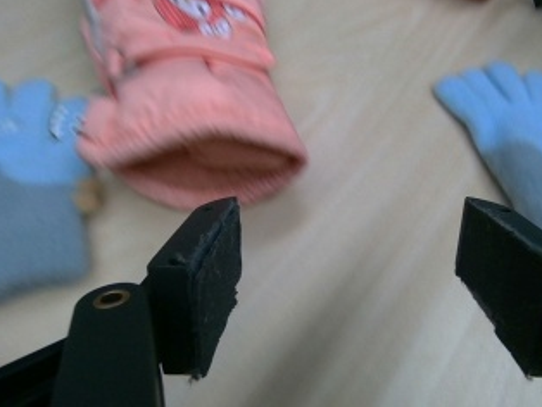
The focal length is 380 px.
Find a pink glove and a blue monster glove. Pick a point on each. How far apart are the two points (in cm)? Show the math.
Pink glove: pixel (189, 130), depth ≈ 13.7 cm
Blue monster glove: pixel (19, 168), depth ≈ 16.8 cm
Difference in the image plane ≈ 8.8 cm
Depth difference = 16.8 - 13.7 = 3.1 cm
Distance = √(difference in the image plane² + depth difference²) = √(8.8² + 3.1²) = 9.3 cm
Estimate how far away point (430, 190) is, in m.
0.192
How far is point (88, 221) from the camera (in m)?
0.170
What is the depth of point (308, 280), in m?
0.164
